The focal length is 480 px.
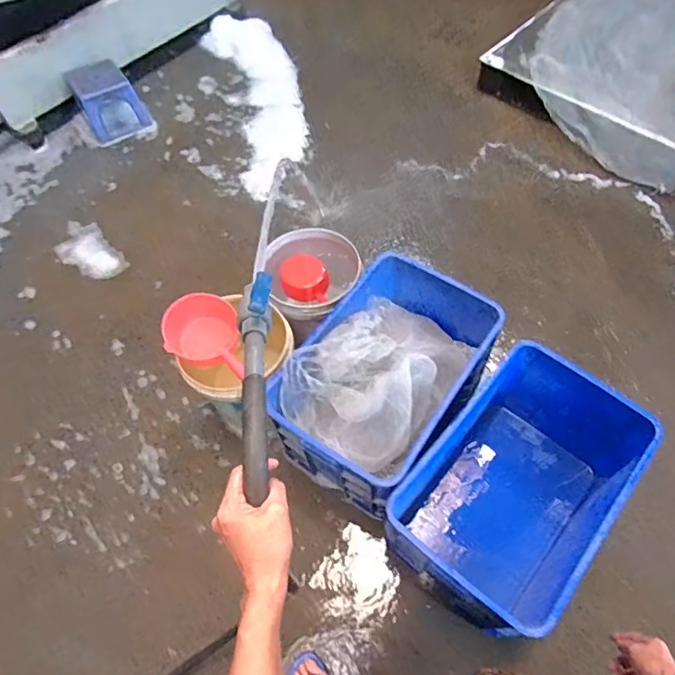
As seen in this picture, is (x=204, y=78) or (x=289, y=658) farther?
(x=204, y=78)

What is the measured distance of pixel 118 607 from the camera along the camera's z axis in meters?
1.322

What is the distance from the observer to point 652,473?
132.9cm

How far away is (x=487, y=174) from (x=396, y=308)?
934mm

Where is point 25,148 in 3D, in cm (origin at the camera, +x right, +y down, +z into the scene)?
(-134.9, -81.1, 232.7)

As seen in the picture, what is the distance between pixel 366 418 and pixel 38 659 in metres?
1.072

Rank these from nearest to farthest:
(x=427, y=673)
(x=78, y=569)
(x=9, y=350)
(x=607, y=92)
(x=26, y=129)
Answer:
(x=427, y=673) → (x=78, y=569) → (x=9, y=350) → (x=607, y=92) → (x=26, y=129)

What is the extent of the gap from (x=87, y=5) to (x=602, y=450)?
2.648 m

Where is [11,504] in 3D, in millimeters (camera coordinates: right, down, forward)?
(-989, 520, 1531)

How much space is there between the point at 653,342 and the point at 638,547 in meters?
0.710

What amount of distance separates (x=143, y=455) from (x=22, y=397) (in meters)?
0.498

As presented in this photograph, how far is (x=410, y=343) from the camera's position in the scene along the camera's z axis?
4.704 feet

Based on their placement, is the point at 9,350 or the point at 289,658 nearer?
the point at 289,658

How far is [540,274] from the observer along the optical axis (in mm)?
1783

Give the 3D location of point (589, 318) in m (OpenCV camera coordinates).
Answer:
(0.929, -0.065, 1.690)

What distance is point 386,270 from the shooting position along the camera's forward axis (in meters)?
1.400

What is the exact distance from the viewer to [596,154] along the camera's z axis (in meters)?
1.992

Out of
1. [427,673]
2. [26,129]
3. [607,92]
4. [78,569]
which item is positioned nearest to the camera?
[427,673]

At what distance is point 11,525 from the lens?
1497 mm

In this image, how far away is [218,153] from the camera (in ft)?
7.424

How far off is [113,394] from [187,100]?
1505 millimetres

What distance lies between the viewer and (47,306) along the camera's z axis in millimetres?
1915

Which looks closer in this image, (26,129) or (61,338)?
(61,338)
